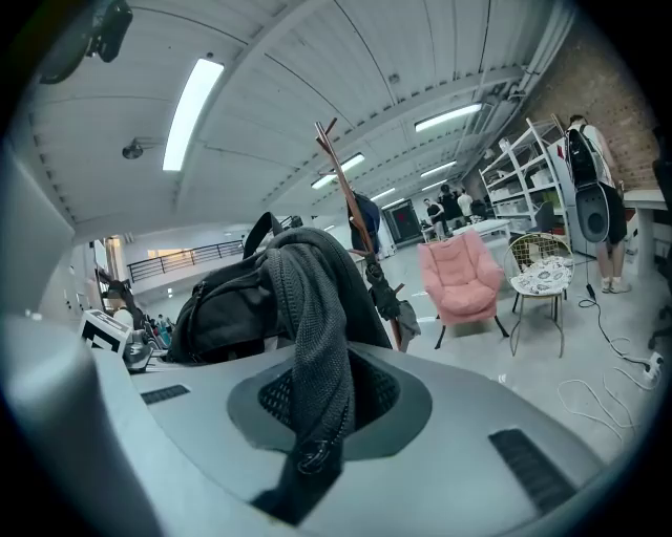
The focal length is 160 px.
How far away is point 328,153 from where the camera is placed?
2.074 feet

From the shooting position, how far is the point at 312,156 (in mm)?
2528

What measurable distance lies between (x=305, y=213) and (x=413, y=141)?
11.316 feet

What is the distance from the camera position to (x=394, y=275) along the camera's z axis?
387.6cm

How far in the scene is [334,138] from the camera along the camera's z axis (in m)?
2.226

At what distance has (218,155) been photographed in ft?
5.229

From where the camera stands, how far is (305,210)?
4.624 metres

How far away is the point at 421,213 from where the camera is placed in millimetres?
4976

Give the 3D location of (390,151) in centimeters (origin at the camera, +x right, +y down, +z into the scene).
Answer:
(123.3, -262.6, 307.3)

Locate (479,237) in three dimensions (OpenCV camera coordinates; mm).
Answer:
(1388, -275, 1220)

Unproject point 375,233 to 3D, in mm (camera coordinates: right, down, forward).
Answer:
(169, -141, 666)

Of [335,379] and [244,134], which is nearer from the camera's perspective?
[335,379]

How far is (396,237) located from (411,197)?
1530 mm

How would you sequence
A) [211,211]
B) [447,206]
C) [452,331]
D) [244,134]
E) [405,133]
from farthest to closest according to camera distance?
[447,206] > [211,211] > [405,133] > [244,134] > [452,331]

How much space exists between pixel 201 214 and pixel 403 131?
14.575 feet

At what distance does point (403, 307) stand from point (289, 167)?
3.032 meters

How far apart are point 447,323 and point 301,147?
3010 mm

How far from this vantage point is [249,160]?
6.533 feet

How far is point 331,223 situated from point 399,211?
2.516 meters

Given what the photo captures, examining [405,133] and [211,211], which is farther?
[211,211]

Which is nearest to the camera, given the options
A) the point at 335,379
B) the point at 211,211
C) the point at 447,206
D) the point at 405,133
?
the point at 335,379

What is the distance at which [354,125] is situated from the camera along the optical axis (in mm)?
2011

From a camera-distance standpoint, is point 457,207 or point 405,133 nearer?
point 405,133
